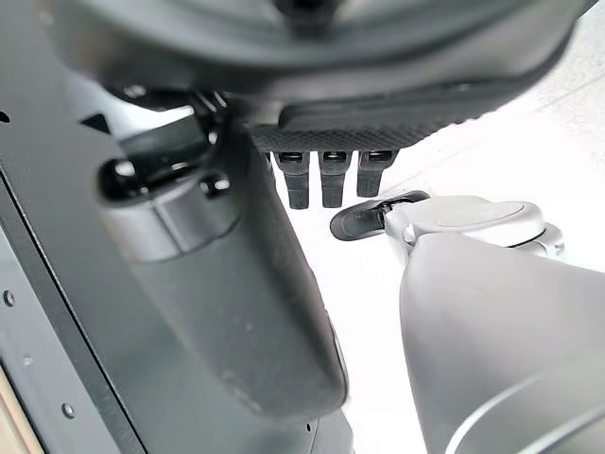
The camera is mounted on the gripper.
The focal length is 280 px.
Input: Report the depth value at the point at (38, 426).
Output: 0.221 m.
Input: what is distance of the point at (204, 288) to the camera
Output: 0.062 m.
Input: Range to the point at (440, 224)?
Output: 0.304 m.
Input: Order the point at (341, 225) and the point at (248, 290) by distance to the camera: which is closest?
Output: The point at (248, 290).
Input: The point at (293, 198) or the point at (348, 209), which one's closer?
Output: The point at (293, 198).
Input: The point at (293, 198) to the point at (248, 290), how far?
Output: 0.105 m.
